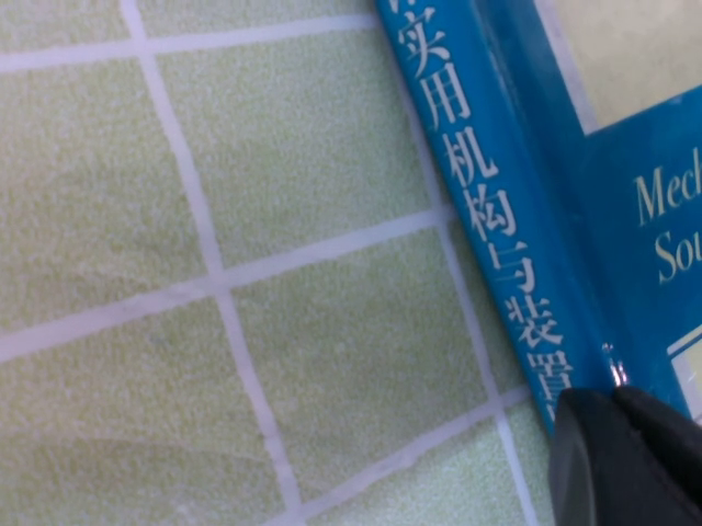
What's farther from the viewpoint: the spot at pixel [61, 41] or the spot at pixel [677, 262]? the spot at pixel [677, 262]
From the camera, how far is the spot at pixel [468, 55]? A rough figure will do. 5 in
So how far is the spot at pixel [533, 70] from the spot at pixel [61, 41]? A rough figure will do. 3 in
